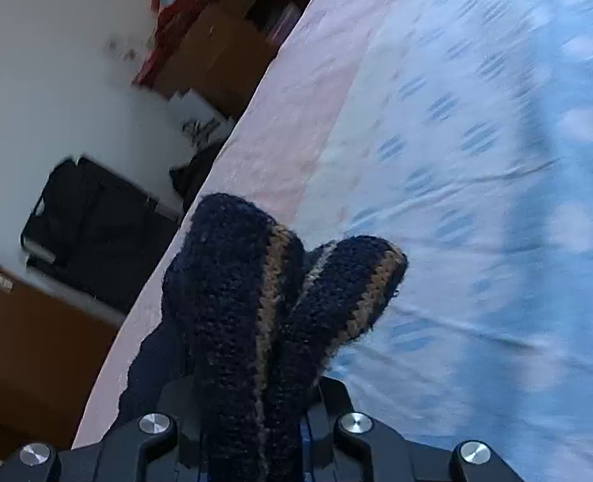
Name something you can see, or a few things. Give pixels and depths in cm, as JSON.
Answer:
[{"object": "black bag", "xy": [97, 232], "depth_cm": 175.9}, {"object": "sweater", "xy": [246, 290], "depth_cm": 9.1}]

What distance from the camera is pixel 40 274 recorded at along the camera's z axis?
1.713 m

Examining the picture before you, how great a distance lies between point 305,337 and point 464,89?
0.272 metres

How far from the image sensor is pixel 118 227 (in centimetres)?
179.9

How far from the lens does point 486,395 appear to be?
166mm

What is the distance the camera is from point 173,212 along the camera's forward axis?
76.24 inches

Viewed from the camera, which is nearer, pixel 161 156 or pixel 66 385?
pixel 66 385

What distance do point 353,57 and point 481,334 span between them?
1.258 feet

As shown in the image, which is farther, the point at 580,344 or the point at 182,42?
the point at 182,42

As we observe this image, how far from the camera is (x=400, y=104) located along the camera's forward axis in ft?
1.112

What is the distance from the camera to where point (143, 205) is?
185.6 cm

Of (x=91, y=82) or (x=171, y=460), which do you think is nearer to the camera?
(x=171, y=460)

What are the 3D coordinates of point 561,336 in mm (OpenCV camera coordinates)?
(122, 42, 149)

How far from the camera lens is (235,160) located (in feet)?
1.938

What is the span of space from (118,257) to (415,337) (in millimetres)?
1834

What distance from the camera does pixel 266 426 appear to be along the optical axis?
0.079 metres

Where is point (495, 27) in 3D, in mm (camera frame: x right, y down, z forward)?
(178, -182, 279)

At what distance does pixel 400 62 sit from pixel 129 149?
1889mm
